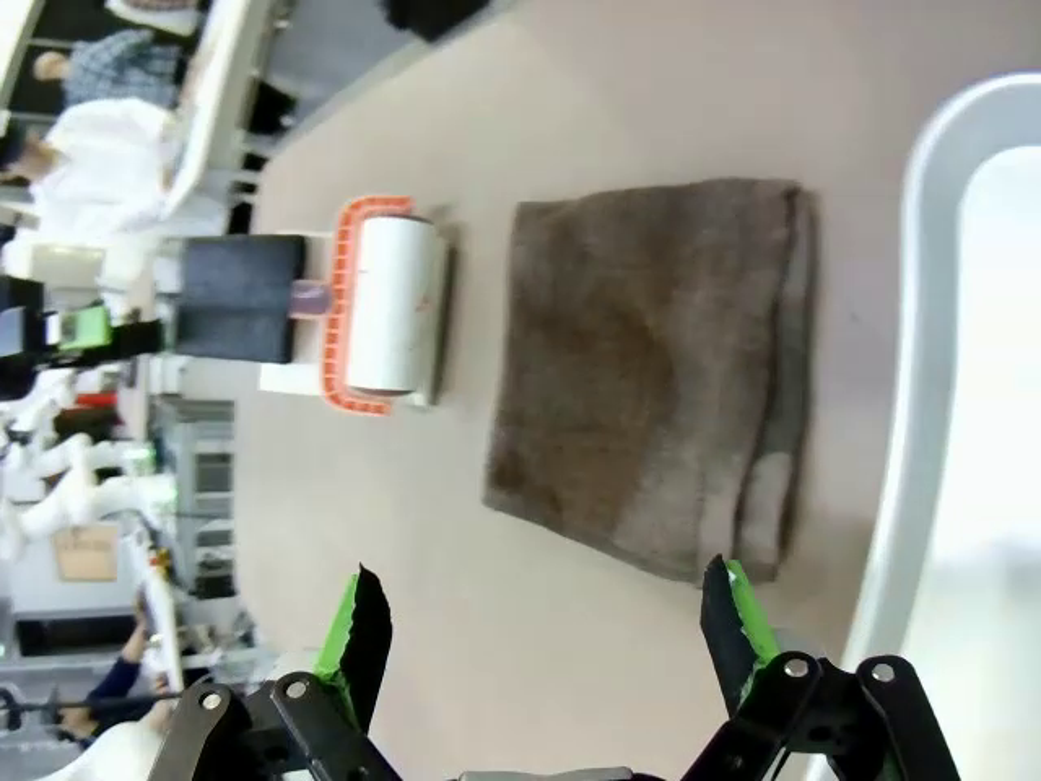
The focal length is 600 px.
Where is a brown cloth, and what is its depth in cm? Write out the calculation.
Position in the image: (653, 415)
Endpoints: (632, 562), (674, 187)
Size in the image = √((674 − 632)² + (562 − 187)²) = 377 px
Actual size ≈ 16.0 cm
Distance from the camera = focal length × actual size ÷ size in the image = 600 × 16.0 ÷ 377 = 25.5 cm
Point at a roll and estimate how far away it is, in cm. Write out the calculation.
Position in the image: (396, 308)
Endpoints: (386, 394), (404, 217)
Size in the image = √((404 − 386)² + (394 − 217)²) = 178 px
Actual size ≈ 10.5 cm
Distance from the camera = focal length × actual size ÷ size in the image = 600 × 10.5 ÷ 178 = 35.4 cm
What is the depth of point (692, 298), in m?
0.224
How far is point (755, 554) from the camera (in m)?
0.199
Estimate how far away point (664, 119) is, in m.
0.252
